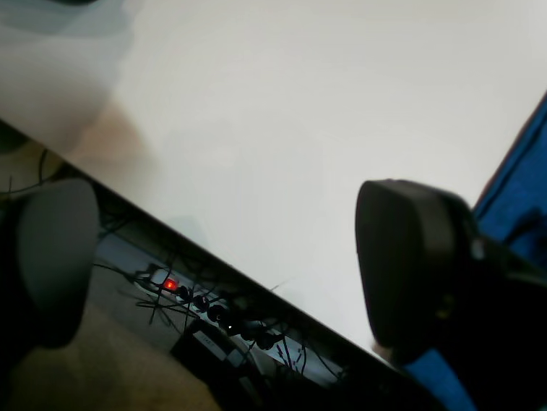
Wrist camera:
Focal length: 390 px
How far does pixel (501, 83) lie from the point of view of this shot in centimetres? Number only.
23.5
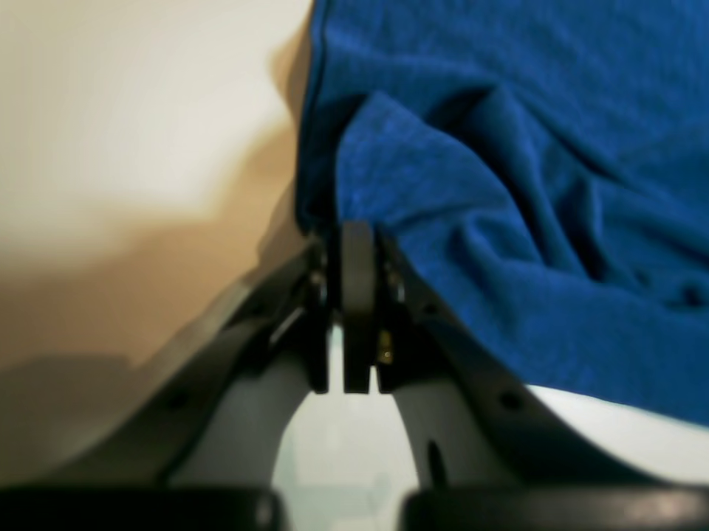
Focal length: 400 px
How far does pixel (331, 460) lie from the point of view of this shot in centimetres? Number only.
15.8
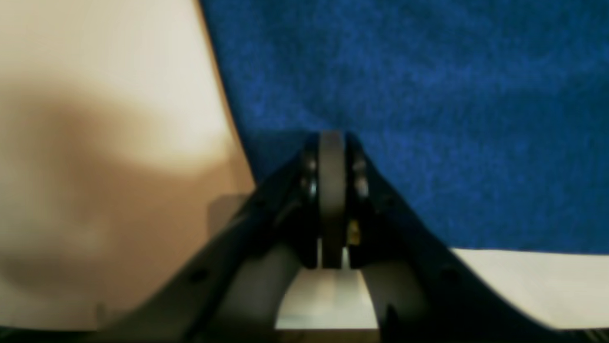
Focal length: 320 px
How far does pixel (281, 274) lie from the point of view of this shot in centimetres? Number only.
9.1
